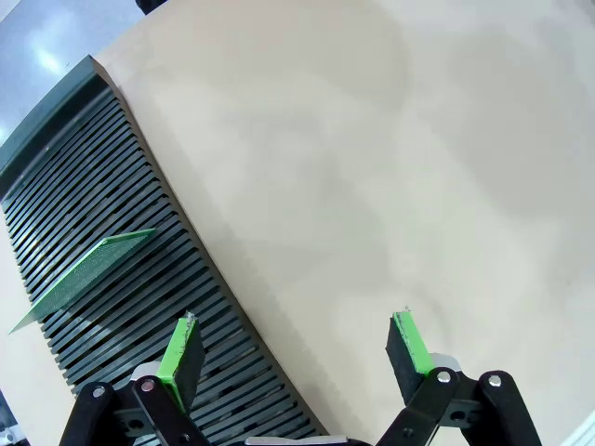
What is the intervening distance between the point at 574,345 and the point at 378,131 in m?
0.253

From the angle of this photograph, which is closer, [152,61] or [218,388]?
[218,388]

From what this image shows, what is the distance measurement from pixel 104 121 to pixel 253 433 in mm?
275

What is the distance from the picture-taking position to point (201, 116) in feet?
0.858

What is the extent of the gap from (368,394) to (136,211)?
21.9 centimetres

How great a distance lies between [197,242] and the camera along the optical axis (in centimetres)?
24.0

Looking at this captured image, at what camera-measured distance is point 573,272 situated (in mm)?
215

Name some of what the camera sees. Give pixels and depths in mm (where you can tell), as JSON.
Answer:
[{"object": "PCB", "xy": [88, 277]}, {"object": "bare counter", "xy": [390, 138], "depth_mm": 244}, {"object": "black slotted rack", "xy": [103, 176], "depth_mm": 240}]

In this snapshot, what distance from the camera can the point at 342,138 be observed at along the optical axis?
24.8 centimetres

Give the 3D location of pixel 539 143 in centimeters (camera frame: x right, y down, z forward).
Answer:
(21.0, -7.3, 23.1)

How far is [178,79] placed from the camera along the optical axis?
0.269 metres

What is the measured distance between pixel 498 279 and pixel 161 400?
23.9 centimetres

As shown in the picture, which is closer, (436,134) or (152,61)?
(436,134)

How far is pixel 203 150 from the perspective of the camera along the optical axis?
0.844 feet

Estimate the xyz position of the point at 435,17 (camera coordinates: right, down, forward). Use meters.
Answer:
(0.131, -0.199, 0.254)

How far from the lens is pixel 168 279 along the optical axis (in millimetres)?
225

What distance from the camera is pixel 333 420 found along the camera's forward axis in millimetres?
222
